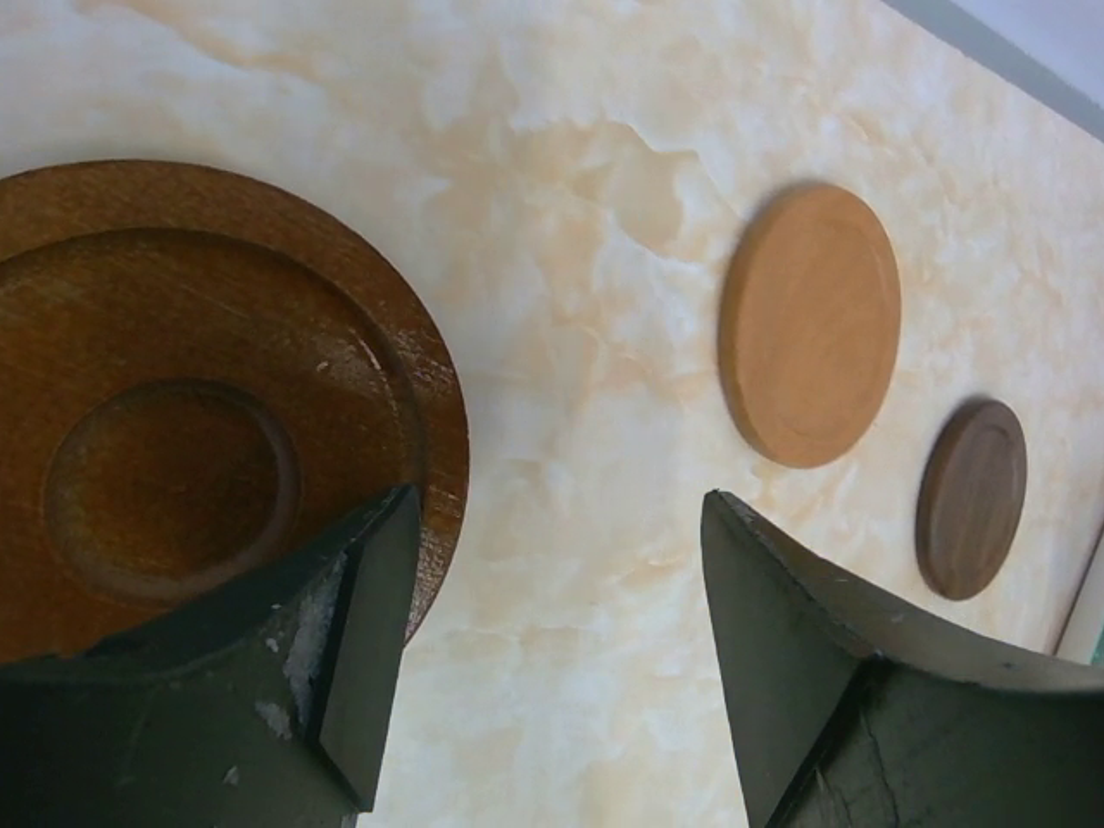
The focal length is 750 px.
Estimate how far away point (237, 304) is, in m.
0.133
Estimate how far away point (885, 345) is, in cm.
26.2
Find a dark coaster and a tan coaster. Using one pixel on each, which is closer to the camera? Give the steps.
Dark coaster: pixel (972, 501), depth ≈ 32.2 cm
Tan coaster: pixel (808, 321), depth ≈ 23.5 cm
Comparison: 23.5 < 32.2
Closer: tan coaster
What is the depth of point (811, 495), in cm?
25.9
